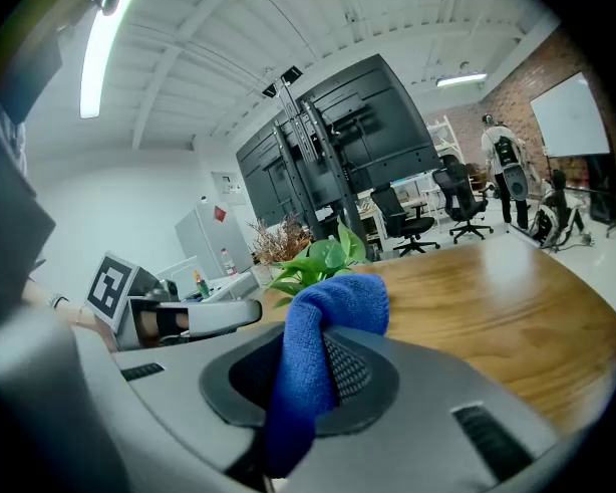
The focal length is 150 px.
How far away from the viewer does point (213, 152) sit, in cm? 191.7 centimetres
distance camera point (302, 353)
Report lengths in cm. 7.9 centimetres
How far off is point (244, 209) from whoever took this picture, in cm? 225.7 centimetres
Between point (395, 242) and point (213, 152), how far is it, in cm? 314.7 centimetres
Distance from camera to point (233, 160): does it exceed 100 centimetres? yes
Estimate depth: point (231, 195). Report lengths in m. 2.097 metres
